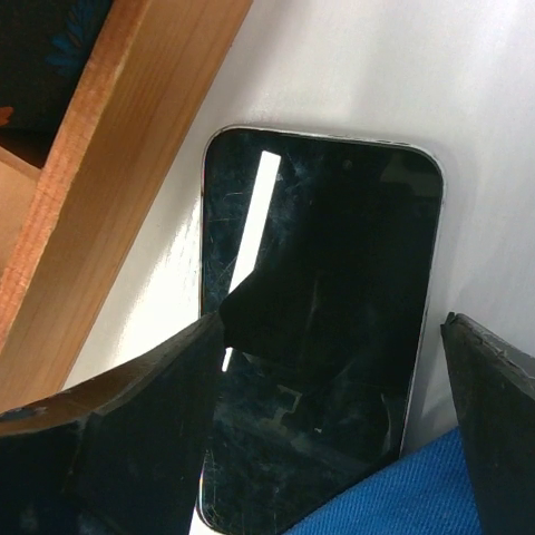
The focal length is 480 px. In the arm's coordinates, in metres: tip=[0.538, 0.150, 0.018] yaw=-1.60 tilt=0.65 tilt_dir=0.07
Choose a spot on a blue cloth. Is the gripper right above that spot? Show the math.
Blue cloth: at (415, 501)
Going straight down, the gripper lands at: (334, 321)
Gap right in the image ≈ 0.025 m
Gap up in the image ≈ -0.049 m
Image right, in the arm's axes = (cos(yaw), sin(yaw)) = (cos(-1.60), sin(-1.60)) = (-0.029, -1.000)
Image up, in the arm's axes = (-sin(yaw), cos(yaw)) = (1.000, -0.029)
Move = gap right × image right + gap up × image up = 0.025 × (-0.029, -1.000) + (-0.049) × (1.000, -0.029) = (-0.050, -0.024) m
Goal = tip + move = (0.538, 0.150) + (-0.050, -0.024) = (0.488, 0.126) m
Distance to move = √((-0.050)² + (-0.024)²) = 0.055 m
Lined up (within 0.02 m)? 0.055 ≥ 0.02, so no
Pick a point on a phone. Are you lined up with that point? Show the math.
Phone: at (322, 203)
Going straight down, the gripper lands at: (334, 321)
Gap right in the image ≈ -0.003 m
Gap up in the image ≈ 0.037 m
Image right, in the arm's axes = (cos(yaw), sin(yaw)) = (cos(-1.60), sin(-1.60)) = (-0.029, -1.000)
Image up, in the arm's axes = (-sin(yaw), cos(yaw)) = (1.000, -0.029)
Move = gap right × image right + gap up × image up = -0.003 × (-0.029, -1.000) + 0.037 × (1.000, -0.029) = (0.037, 0.002) m
Goal = tip + move = (0.538, 0.150) + (0.037, 0.002) = (0.575, 0.152) m
Distance to move = √(0.037² + 0.002²) = 0.037 m
Lined up (within 0.02 m)? 0.037 ≥ 0.02, so no
